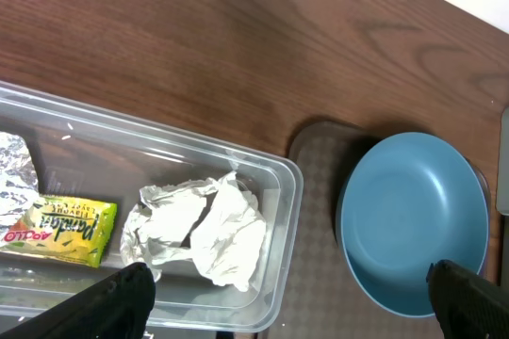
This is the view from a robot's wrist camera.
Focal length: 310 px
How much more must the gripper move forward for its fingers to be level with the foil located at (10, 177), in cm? 14.9
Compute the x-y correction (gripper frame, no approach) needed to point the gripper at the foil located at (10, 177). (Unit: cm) left 22.8 and down 4.3
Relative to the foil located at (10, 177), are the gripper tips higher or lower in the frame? lower
